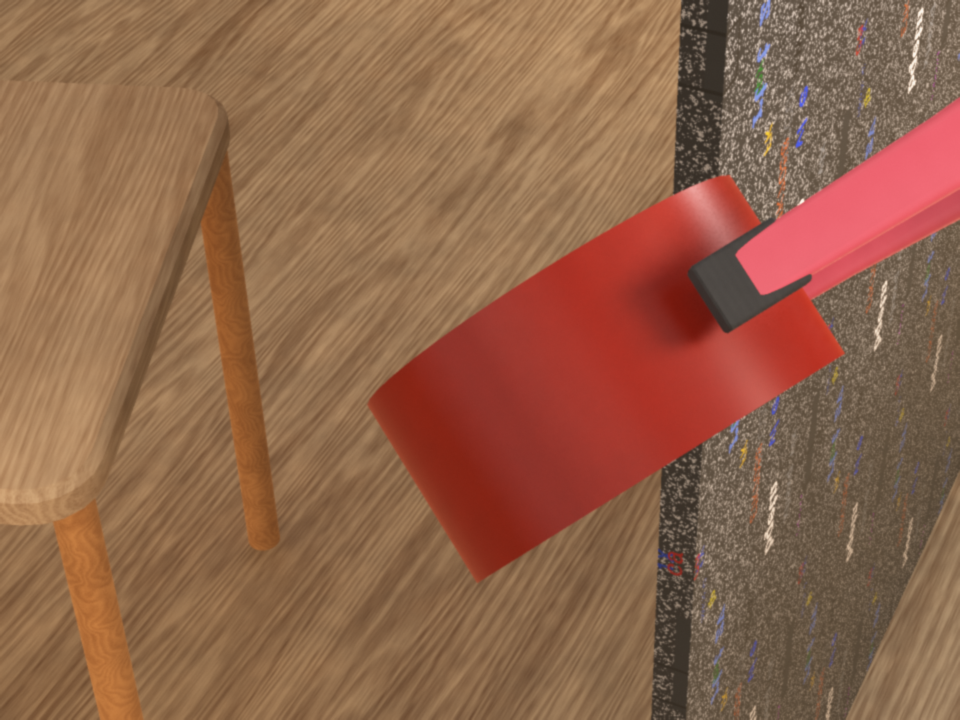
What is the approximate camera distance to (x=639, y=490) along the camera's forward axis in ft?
5.997

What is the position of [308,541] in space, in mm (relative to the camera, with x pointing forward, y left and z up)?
(1792, 152, -161)

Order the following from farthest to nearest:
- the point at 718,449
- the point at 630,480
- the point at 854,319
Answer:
the point at 854,319, the point at 718,449, the point at 630,480

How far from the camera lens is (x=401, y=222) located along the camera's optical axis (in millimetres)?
2140

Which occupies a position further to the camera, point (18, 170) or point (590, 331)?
point (18, 170)

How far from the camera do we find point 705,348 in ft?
1.384

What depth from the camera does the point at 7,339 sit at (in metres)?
1.299

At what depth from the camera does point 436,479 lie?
445mm

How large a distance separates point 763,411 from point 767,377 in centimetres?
63.4

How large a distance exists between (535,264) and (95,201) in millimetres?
746

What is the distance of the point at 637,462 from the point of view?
417 millimetres

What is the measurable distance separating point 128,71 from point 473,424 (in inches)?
79.56

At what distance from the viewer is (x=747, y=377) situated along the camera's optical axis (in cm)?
42.3

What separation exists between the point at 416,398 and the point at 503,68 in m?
1.951

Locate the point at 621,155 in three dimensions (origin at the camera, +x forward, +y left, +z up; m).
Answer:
(2.220, -0.155, 0.225)

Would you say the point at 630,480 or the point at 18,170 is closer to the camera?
the point at 630,480

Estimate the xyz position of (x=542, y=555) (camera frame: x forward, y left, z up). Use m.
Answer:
(1.771, -0.055, -0.171)

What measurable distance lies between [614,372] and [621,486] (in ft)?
0.078

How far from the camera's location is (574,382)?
0.419 metres

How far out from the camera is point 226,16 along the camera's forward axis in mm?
2462

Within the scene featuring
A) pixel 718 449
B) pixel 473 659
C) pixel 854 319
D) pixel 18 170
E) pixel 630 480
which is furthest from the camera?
pixel 473 659

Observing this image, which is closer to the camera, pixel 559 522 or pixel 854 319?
pixel 559 522

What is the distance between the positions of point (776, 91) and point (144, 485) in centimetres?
107.4
